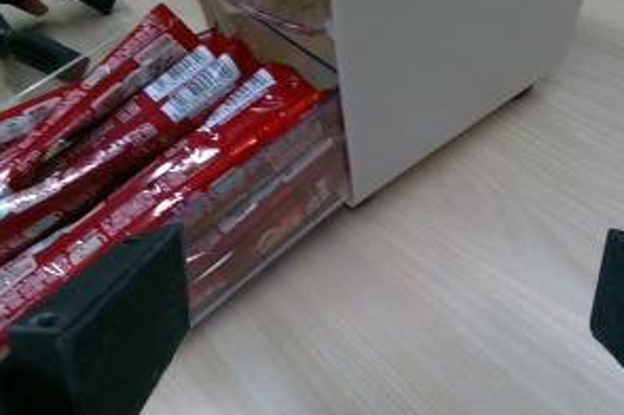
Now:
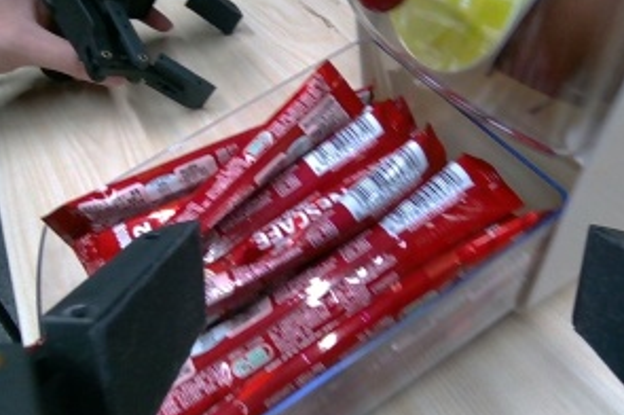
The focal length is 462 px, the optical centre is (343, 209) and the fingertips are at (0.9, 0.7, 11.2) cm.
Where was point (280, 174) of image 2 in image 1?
[122, 104]
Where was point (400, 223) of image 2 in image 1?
[213, 120]
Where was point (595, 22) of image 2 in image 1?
out of view
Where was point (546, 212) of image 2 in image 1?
[327, 91]
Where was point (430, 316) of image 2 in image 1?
[245, 195]
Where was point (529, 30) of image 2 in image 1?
out of view
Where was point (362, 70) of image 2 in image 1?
[205, 16]
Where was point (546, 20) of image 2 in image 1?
out of view
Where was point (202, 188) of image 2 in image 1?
[43, 118]
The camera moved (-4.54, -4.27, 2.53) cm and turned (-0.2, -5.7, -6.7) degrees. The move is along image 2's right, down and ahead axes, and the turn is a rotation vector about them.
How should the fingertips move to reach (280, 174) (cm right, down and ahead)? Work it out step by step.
Match in image 1: (122, 104)
Lens distortion: small
Corrected for the turn = (122, 104) rotated by (0.2, 5.7, 6.7) degrees = (189, 85)
Disparity in x = 189 − 280 = -91 px
Pixels from centre = 189 − 343 = -154 px
Depth = (focal length × move right − pixels from centre × move ahead) ÷ disparity = (462 × (-4.54) − (-154) × 2.53) ÷ (-91) = (-2097.48 − (-389.62)) ÷ (-91) = -1707.86 ÷ (-91) = 18.8 cm
Right of the camera = (x − centre x) × depth ÷ focal length = (280 − 343) × 18.8 ÷ 462 = -2.6 cm
Down from the camera = (y − centre y) × depth ÷ focal length = (174 − 209) × 18.8 ÷ 462 = -1.4 cm
From the fingertips = (right, down, depth) − fingertips = (-2.6, -1.4, 18.8) − (0.9, 0.7, 11.2) = (-3.5, -2.1, 7.6) cm
Between the fingers? no
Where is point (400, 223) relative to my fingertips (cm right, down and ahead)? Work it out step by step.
Match in image 1: (213, 120)
Lens distortion: small
Corrected for the turn = (213, 120) rotated by (0.2, 5.7, 6.7) degrees = (272, 109)
Disparity in x = 272 − 400 = -128 px
Pixels from centre = 272 − 343 = -71 px
Depth = (focal length × move right − pixels from centre × move ahead) ÷ disparity = (462 × (-4.54) − (-71) × 2.53) ÷ (-128) = (-2097.48 − (-179.63)) ÷ (-128) = -1917.85 ÷ (-128) = 15.0 cm
Right of the camera = (x − centre x) × depth ÷ focal length = (400 − 343) × 15.0 ÷ 462 = 1.9 cm
Down from the camera = (y − centre y) × depth ÷ focal length = (223 − 209) × 15.0 ÷ 462 = 0.5 cm
From the fingertips = (right, down, depth) − fingertips = (1.9, 0.5, 15.0) − (0.9, 0.7, 11.2) = (1.0, -0.2, 3.8) cm
Between the fingers? no
